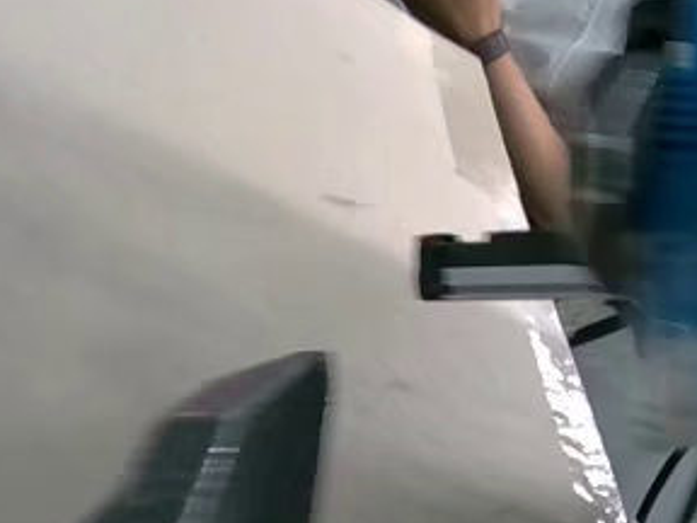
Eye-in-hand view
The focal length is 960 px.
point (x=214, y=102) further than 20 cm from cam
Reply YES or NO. YES.
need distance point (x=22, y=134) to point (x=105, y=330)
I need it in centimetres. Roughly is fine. They're about 7 cm apart.
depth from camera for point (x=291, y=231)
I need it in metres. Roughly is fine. About 0.32 m from the camera.
